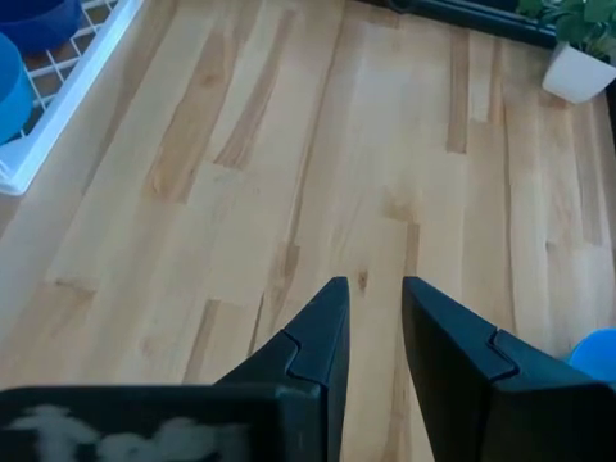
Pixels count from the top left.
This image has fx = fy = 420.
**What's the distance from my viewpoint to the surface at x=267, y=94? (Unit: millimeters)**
452mm

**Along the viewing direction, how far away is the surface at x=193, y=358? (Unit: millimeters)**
336mm

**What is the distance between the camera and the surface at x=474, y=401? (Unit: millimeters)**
62mm

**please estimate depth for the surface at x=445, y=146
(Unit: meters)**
0.442m

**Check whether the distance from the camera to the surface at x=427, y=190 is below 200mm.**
no

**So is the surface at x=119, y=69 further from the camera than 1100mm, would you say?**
no

